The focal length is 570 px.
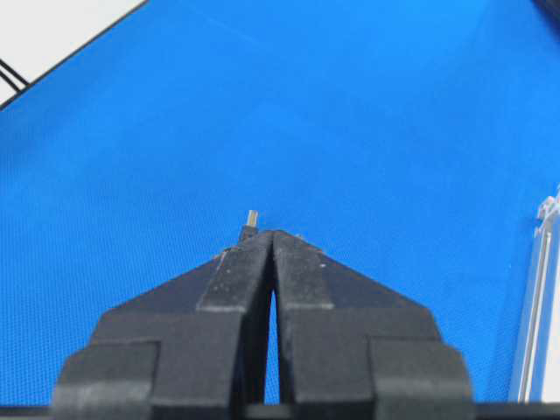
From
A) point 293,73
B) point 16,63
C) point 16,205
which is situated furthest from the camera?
point 293,73

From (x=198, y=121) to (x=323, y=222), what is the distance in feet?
0.296

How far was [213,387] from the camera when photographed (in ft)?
0.258

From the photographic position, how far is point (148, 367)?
7.8 centimetres

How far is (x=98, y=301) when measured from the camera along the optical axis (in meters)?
0.235

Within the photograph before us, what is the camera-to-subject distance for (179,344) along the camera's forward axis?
0.083 metres

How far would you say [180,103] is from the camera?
31.7 cm

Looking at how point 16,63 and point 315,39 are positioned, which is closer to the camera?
point 16,63

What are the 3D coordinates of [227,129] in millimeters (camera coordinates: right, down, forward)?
(-27, -49, 313)

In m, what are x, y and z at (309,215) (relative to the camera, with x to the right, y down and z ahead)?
(0.016, -0.001, 0.286)

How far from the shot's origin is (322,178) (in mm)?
304

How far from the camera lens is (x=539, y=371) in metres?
0.250

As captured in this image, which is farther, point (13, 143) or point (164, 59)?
point (164, 59)

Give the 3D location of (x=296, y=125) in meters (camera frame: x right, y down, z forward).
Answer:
(0.011, -0.053, 0.326)

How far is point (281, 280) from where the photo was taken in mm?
116

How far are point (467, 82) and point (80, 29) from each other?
254 millimetres

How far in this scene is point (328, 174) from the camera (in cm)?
30.7

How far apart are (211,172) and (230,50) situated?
0.105 metres

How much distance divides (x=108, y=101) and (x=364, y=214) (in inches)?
5.89

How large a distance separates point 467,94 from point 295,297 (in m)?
0.319

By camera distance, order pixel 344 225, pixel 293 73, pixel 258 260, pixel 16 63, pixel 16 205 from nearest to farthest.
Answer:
pixel 258 260 → pixel 16 205 → pixel 344 225 → pixel 16 63 → pixel 293 73

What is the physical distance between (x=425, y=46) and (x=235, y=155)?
18.8 centimetres

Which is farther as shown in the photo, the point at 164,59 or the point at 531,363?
the point at 164,59
